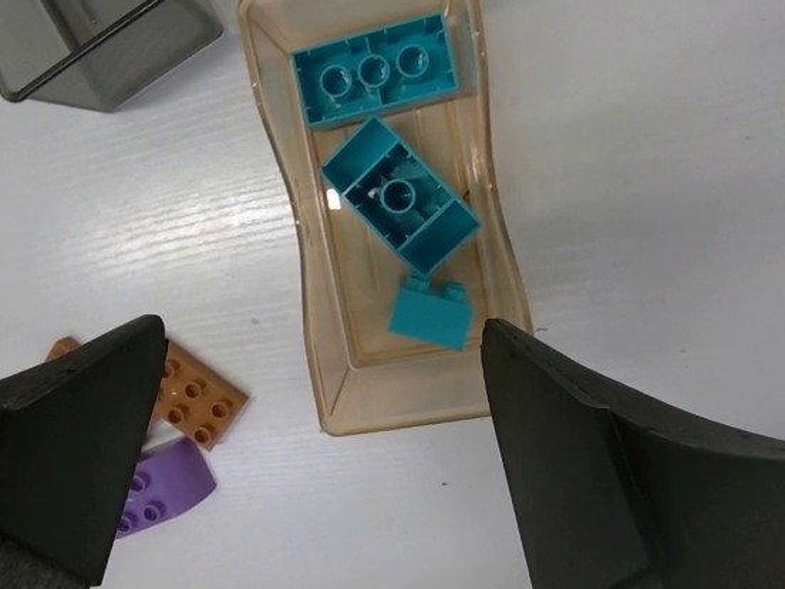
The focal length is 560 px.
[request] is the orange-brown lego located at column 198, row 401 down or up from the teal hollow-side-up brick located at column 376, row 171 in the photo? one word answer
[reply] down
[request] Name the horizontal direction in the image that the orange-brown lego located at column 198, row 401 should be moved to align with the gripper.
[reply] right
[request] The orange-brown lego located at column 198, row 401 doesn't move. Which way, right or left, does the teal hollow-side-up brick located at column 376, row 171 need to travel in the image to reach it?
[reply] left
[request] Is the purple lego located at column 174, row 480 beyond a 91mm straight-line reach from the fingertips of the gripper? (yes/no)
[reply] yes
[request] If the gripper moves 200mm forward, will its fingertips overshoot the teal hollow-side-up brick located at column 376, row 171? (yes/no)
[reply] yes
